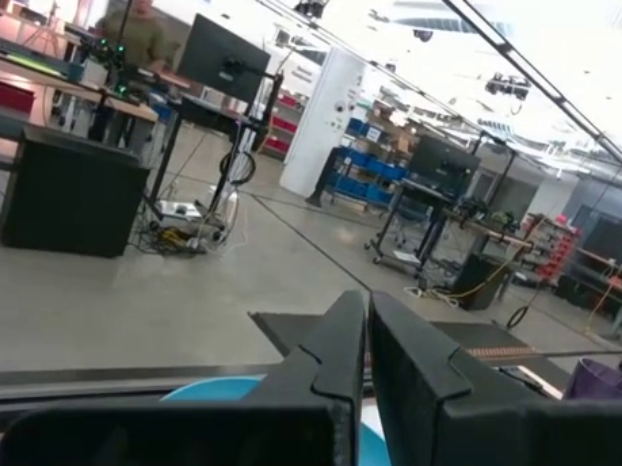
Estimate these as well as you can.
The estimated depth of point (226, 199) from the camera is 11.3 ft.
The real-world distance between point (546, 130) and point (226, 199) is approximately 12.6 ft.
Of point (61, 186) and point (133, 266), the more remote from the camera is point (133, 266).
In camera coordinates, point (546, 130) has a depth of 16.3 ft.
